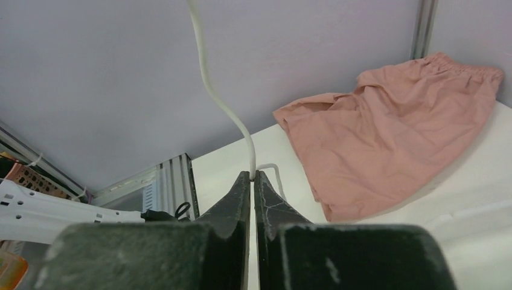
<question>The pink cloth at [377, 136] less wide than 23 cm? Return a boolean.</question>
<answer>False</answer>
